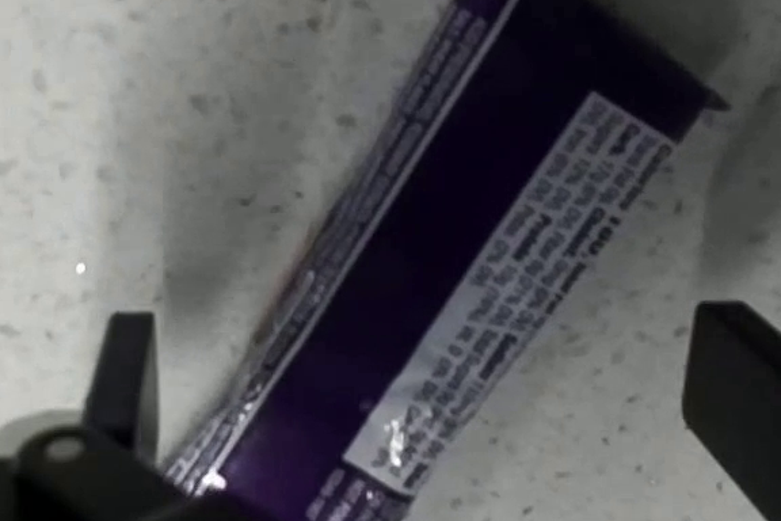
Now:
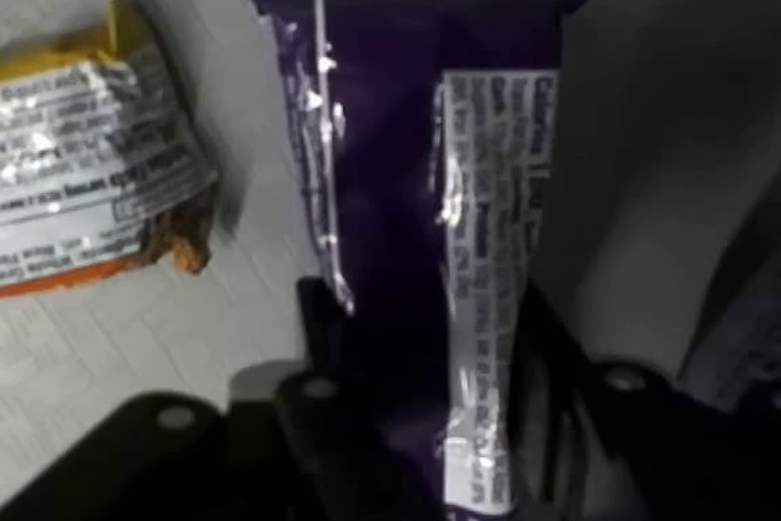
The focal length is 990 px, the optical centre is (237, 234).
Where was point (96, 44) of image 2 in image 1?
out of view
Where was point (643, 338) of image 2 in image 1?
out of view
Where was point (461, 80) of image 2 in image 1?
moved
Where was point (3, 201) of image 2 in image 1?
out of view
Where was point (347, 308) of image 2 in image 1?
moved
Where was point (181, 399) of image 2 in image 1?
on the gripper
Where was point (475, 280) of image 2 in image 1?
moved
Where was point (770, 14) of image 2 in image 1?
out of view
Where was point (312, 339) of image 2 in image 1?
on the gripper
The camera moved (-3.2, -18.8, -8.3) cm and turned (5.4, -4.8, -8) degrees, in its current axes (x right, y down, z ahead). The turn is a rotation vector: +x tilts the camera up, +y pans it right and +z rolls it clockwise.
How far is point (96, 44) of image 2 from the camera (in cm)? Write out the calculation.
Match in image 1: out of view, so can't triangulate
Depth ≈ 17.1 cm
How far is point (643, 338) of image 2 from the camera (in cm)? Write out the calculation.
Match in image 1: out of view, so can't triangulate
Depth ≈ 19.5 cm
